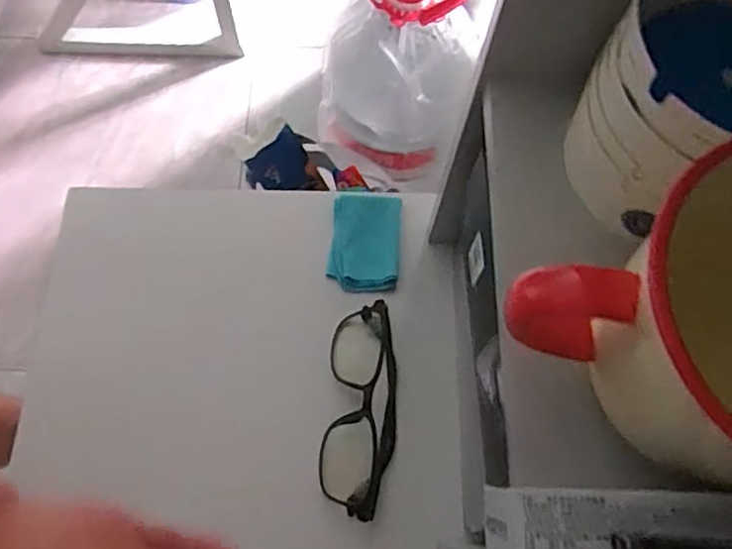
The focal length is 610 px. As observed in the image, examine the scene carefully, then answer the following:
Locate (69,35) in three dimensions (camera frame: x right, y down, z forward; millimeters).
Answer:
(-710, -573, 1436)

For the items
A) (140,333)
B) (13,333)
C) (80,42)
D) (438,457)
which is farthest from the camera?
(80,42)

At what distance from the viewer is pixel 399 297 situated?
0.429 meters

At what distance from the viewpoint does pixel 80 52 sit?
1443 millimetres

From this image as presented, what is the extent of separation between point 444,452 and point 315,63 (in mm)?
1251

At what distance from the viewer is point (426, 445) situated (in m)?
0.393

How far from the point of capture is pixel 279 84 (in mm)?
1442

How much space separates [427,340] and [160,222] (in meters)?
0.210

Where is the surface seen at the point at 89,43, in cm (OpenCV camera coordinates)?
(-66.4, -55.6, 144.2)

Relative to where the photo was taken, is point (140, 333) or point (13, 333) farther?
point (13, 333)

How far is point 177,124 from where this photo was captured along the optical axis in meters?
1.448

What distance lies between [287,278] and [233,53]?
3.846ft

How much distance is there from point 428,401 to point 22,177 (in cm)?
129.2

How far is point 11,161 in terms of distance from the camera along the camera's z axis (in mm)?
1360

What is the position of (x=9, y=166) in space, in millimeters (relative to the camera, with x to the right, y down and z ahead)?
(-809, -244, 1354)

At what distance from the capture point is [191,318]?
0.438 meters

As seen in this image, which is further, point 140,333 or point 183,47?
point 183,47

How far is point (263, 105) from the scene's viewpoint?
4.711 feet

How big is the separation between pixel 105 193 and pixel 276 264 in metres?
0.138

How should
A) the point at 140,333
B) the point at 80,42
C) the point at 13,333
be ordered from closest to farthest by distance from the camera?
the point at 140,333, the point at 13,333, the point at 80,42

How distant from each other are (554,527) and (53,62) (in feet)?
5.251

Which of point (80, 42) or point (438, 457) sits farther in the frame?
point (80, 42)

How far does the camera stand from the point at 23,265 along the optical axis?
1.308 metres
